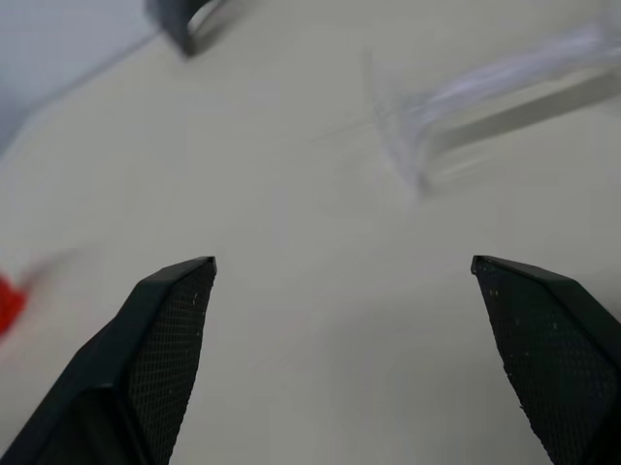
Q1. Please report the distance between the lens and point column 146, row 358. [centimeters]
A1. 6.1 centimeters

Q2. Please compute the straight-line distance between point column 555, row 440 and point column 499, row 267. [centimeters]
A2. 3.6 centimeters

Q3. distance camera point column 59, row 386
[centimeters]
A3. 5.7 centimeters

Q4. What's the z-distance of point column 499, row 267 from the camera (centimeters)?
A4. 9.1 centimeters

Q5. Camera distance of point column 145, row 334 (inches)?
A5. 2.4 inches

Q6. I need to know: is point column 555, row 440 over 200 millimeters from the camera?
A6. No

